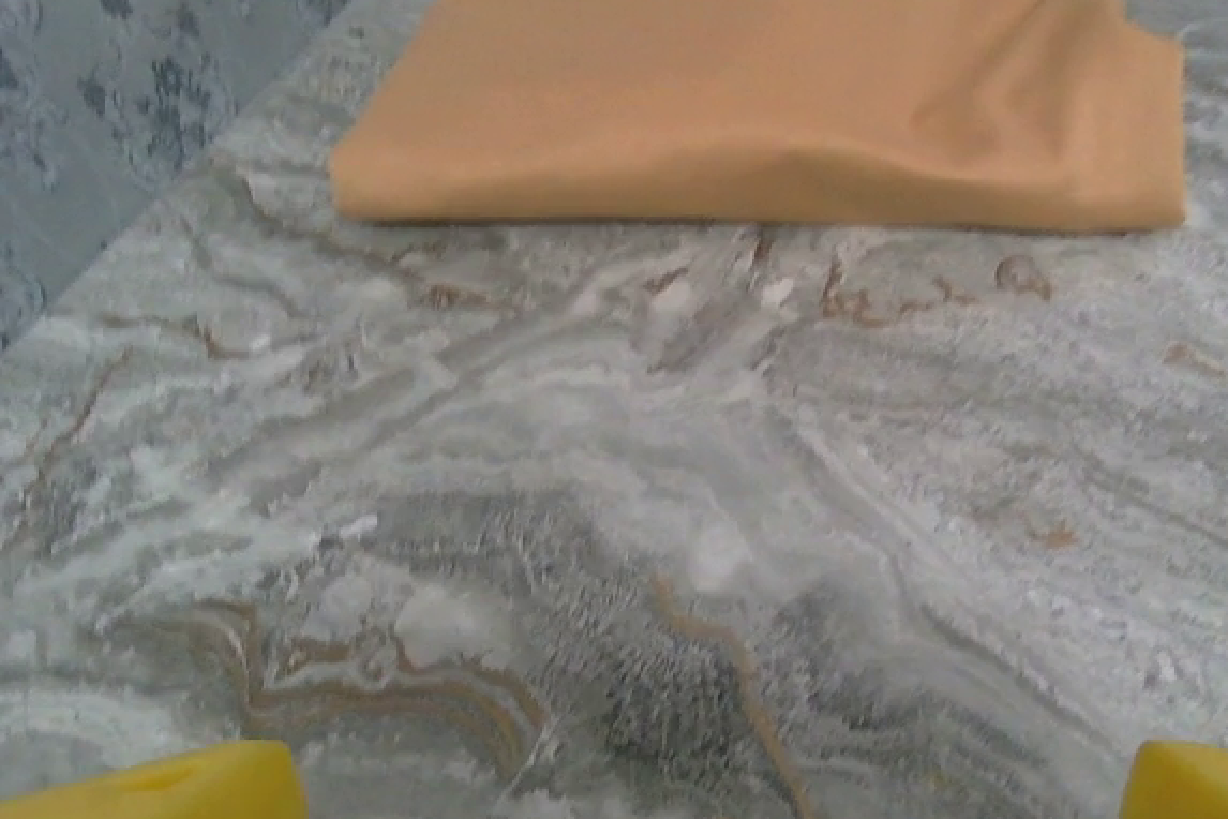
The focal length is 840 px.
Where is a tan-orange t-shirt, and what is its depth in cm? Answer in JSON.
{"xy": [772, 88], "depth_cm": 20.4}
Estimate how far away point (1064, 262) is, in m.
0.210
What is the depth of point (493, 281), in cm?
21.1
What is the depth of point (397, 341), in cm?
20.0
